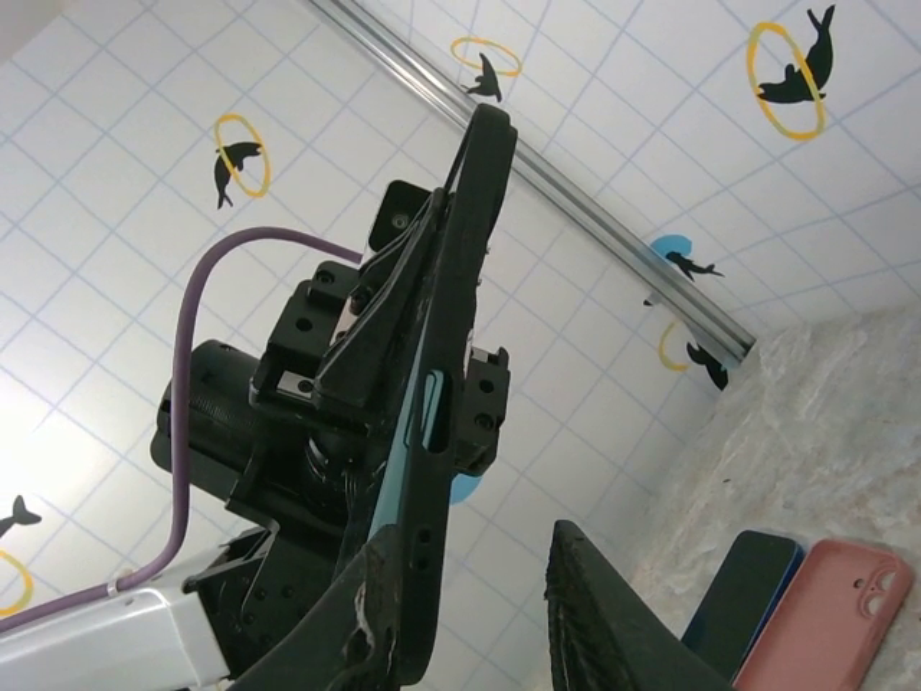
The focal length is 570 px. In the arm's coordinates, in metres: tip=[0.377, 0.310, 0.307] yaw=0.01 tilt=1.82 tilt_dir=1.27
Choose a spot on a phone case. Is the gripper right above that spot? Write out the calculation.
Phone case: at (823, 634)
Going straight down, the gripper lands: below the picture
Offset right in the picture ≈ 0.014 m
Offset up in the picture ≈ 0.266 m
Picture right, in the arm's axes = (cos(yaw), sin(yaw)) = (cos(0.01), sin(0.01)) = (1.000, 0.010)
Picture up, in the arm's axes = (-sin(yaw), cos(yaw)) = (-0.010, 1.000)
Move = offset right · picture right + offset up · picture up = 0.014 · (1.000, 0.010) + 0.266 · (-0.010, 1.000) = (0.011, 0.266) m
Target = tip + move = (0.377, 0.310) + (0.011, 0.266) = (0.388, 0.576) m
Distance to move = √(0.011² + 0.266²) = 0.266 m
Lined up (within 0.02 m)? 0.266 ≥ 0.02, so no
